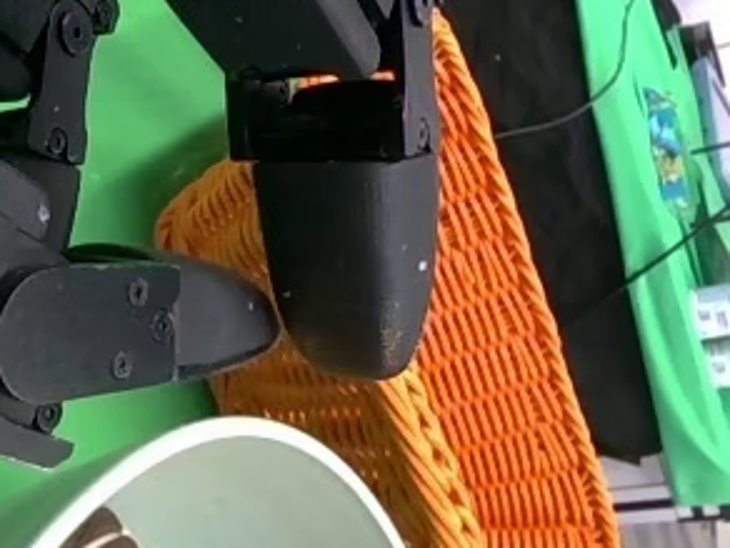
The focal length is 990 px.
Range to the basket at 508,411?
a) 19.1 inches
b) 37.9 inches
a)

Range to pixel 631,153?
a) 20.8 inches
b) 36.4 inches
b)

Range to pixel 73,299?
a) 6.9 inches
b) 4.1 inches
b)

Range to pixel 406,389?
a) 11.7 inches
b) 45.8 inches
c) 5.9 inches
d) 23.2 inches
a)

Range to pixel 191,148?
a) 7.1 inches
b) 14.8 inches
b)

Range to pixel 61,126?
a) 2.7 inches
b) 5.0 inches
b)

